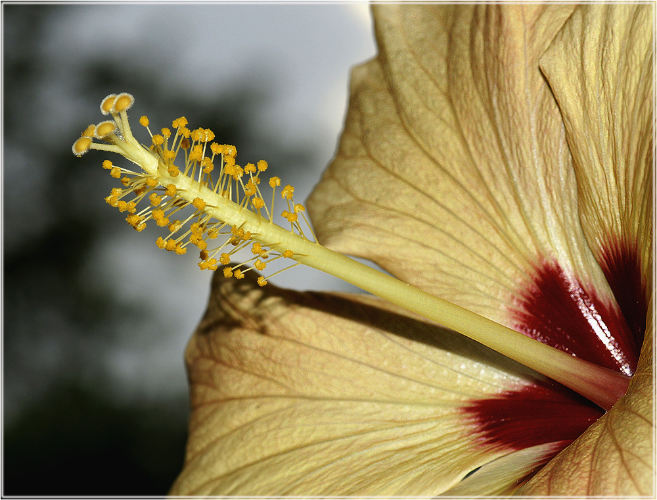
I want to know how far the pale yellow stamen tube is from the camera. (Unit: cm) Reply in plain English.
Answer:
Roughly 11.4 centimeters from the viewpoint.
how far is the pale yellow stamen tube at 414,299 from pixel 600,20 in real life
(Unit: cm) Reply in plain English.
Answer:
About 3.9 centimeters.
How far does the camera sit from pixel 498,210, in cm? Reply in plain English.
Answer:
Its depth is about 12.7 centimeters.
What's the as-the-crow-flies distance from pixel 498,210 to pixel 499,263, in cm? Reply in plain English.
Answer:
My estimate is 0.7 centimeters.
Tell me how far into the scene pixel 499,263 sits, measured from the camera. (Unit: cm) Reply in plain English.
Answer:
Its depth is about 12.8 centimeters.
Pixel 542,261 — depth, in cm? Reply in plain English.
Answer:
I'd estimate 12.5 centimeters.
